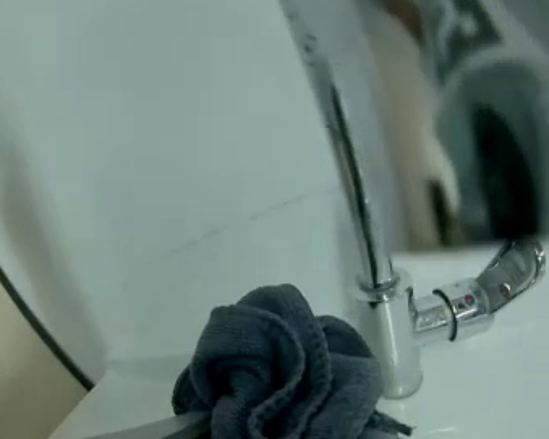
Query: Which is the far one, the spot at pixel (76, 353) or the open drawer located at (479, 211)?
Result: not in this picture
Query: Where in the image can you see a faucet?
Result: (348, 174)
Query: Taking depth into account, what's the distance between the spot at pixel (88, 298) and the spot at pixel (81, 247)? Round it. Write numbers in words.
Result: eleven centimetres
